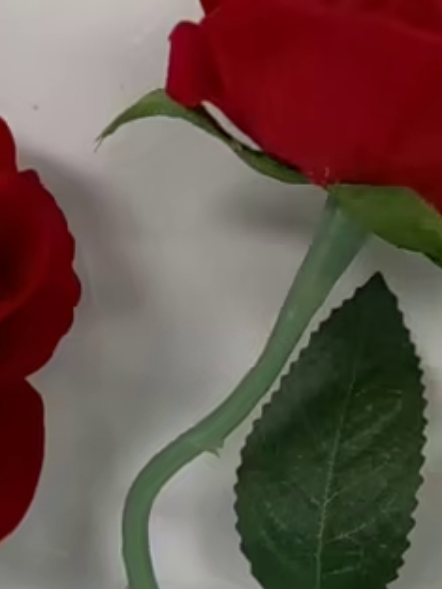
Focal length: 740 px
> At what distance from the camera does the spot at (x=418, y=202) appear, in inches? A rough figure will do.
4
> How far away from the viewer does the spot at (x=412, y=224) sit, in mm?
96
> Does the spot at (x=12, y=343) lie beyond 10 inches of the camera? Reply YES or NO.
NO.
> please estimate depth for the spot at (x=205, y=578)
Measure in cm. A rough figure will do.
16
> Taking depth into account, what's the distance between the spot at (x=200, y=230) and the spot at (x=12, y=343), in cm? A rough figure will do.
4
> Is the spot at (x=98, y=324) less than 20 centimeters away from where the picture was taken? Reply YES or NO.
YES.
